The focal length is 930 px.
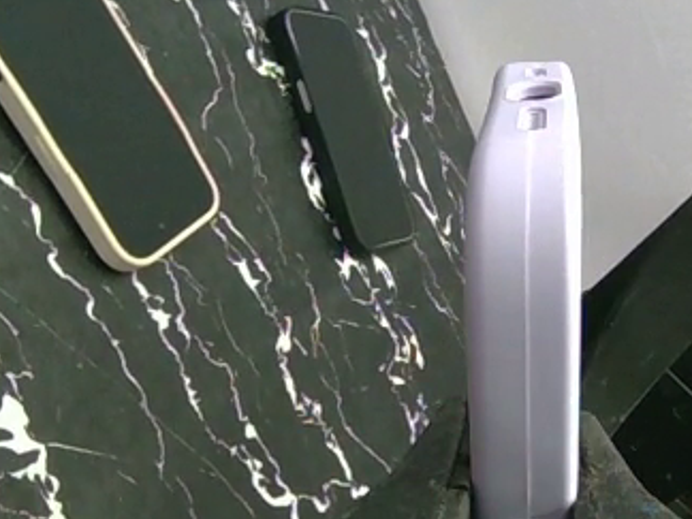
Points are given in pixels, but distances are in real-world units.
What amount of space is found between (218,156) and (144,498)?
17.8cm

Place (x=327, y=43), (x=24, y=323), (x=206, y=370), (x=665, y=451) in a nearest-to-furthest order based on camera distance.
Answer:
(x=665, y=451) → (x=24, y=323) → (x=206, y=370) → (x=327, y=43)

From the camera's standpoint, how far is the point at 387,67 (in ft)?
2.18

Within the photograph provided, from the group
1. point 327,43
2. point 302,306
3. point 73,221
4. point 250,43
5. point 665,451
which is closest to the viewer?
point 665,451

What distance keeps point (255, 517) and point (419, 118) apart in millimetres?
346

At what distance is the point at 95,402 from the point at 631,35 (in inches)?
20.14

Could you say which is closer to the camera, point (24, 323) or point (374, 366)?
point (24, 323)

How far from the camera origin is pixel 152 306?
42.2cm

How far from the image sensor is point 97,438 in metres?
0.38

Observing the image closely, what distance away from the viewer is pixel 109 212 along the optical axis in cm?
40.2

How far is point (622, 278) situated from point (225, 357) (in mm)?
269

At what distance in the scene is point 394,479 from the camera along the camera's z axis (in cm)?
10.4

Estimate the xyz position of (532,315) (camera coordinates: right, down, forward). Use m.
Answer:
(0.020, 0.006, 0.097)

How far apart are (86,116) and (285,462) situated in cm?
18.1

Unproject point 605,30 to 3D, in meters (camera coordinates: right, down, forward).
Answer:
(0.205, -0.182, 0.716)

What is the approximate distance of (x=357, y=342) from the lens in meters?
0.54

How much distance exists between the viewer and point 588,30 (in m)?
0.72

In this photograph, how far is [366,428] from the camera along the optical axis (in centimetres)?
52.4

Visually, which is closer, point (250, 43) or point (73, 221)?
point (73, 221)

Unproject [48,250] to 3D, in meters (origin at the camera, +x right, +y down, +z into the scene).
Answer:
(-0.112, -0.003, 0.387)

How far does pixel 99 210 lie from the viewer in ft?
1.31

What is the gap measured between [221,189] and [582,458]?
0.39m

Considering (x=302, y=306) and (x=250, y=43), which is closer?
(x=302, y=306)
